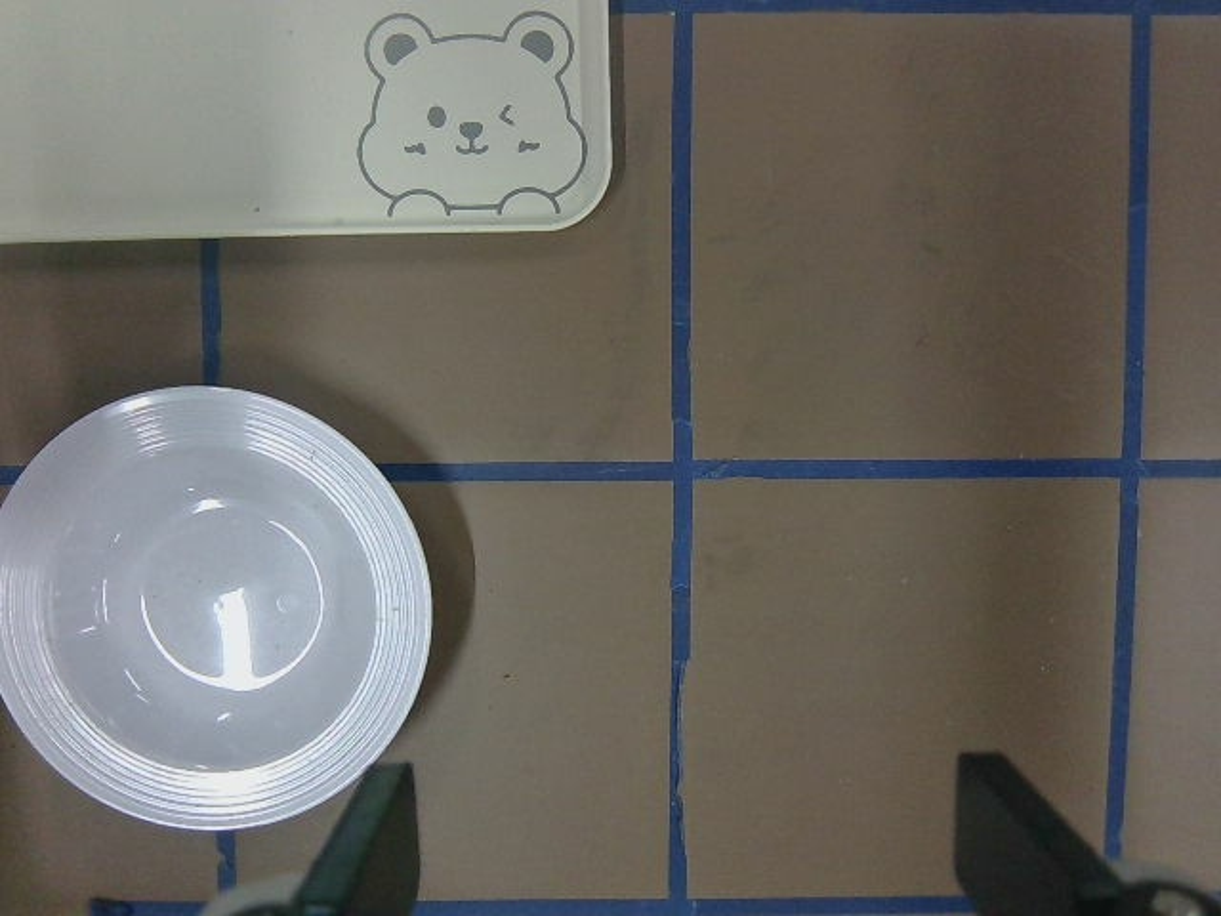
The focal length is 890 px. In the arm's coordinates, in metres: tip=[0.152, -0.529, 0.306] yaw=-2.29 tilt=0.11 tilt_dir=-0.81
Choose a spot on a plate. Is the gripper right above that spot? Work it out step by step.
Plate: at (218, 600)
Spot straight below the gripper: (634, 565)
Offset right in the image ≈ -0.221 m
Offset up in the image ≈ -0.014 m
Image right, in the arm's axes = (cos(yaw), sin(yaw)) = (cos(-2.29), sin(-2.29)) = (-0.659, -0.752)
Image up, in the arm's axes = (-sin(yaw), cos(yaw)) = (0.752, -0.659)
Move = offset right × image right + offset up × image up = -0.221 × (-0.659, -0.752) + (-0.014) × (0.752, -0.659) = (0.135, 0.175) m
New position = tip + move = (0.152, -0.529) + (0.135, 0.175) = (0.287, -0.354) m
Distance to move = √(0.135² + 0.175²) = 0.221 m
Lined up (within 0.02 m)? 0.221 ≥ 0.02, so no
